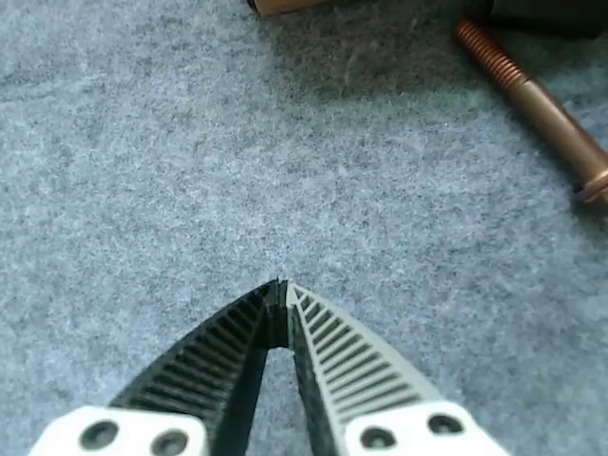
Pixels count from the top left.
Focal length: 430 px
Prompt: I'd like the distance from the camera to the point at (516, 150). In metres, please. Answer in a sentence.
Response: It's about 0.13 meters away.

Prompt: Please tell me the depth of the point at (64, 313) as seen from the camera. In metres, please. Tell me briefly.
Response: Depth: 0.14 meters.

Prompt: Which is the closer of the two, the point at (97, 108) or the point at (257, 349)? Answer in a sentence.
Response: The point at (257, 349) is closer to the camera.

